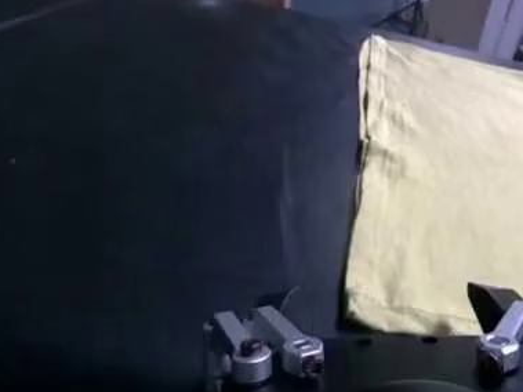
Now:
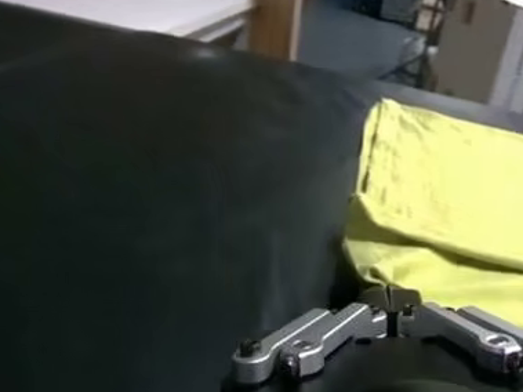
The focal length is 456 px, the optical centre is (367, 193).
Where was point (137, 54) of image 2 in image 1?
[148, 2]
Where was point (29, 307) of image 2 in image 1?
[111, 195]
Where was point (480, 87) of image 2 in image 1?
[471, 34]
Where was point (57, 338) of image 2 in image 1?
[136, 215]
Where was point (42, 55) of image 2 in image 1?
[65, 4]
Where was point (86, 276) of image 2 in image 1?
[146, 177]
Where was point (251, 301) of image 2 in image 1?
[271, 196]
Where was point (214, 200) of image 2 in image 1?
[234, 126]
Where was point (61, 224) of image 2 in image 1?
[119, 141]
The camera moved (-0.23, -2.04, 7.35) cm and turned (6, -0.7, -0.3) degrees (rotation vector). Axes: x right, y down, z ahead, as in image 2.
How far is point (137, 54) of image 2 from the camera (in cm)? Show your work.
Match in image 1: (148, 2)
Lens distortion: small
Corrected for the turn = (148, 2) rotated by (-6, 0.7, 0.3) degrees = (164, 56)
Shift in x = 164 - 137 = 27 px
Pixels from centre = 164 - 367 = -203 px
Depth = (focal length · move right - pixels from centre · move ahead) / shift = (456 · (-0.23) - (-203) · 7.35) / 27 = (-104.88 - (-1492.05)) / 27 = 1387.17 / 27 = 51.4 cm
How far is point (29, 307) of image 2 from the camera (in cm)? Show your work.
Match in image 1: (111, 195)
Lens distortion: small
Corrected for the turn = (111, 195) rotated by (-6, 0.7, 0.3) degrees = (117, 241)
Shift in x = 117 - 29 = 88 px
Pixels from centre = 117 - 367 = -250 px
Depth = (focal length · move right - pixels from centre · move ahead) / shift = (456 · (-0.23) - (-250) · 7.35) / 88 = (-104.88 - (-1837.5)) / 88 = 1732.62 / 88 = 19.7 cm
